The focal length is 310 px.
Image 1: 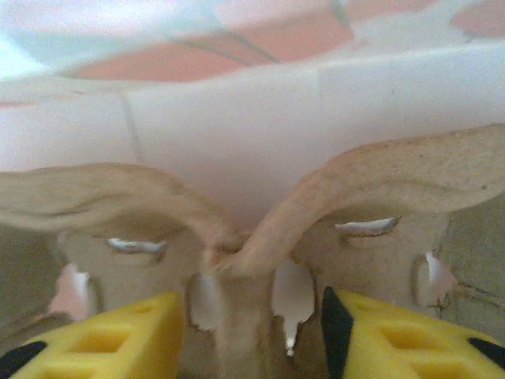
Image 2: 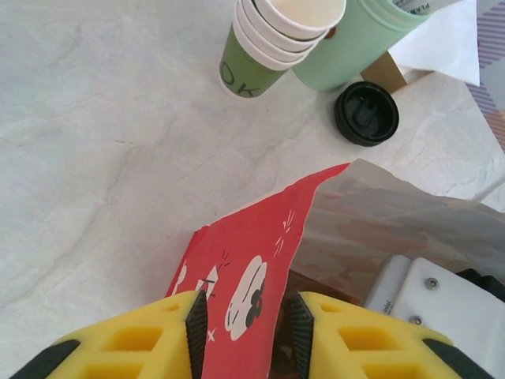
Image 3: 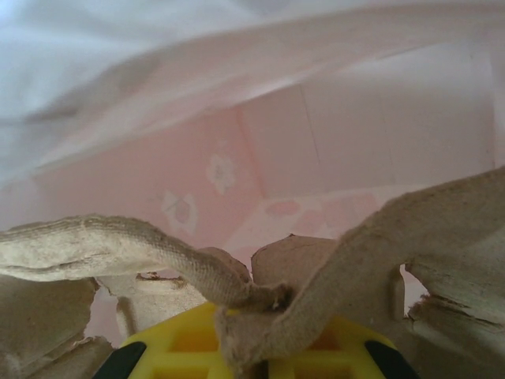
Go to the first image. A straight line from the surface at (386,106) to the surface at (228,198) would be 62 mm long.
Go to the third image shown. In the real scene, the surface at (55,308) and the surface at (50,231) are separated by 40 mm, point to point.
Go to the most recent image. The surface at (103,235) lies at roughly 67 mm from the camera.
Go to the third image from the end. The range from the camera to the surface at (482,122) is 100 mm.
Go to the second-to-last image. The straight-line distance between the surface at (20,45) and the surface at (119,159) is 152 mm.
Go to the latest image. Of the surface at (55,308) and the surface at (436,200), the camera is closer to the surface at (436,200).
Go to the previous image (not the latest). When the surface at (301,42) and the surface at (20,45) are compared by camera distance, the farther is the surface at (20,45).
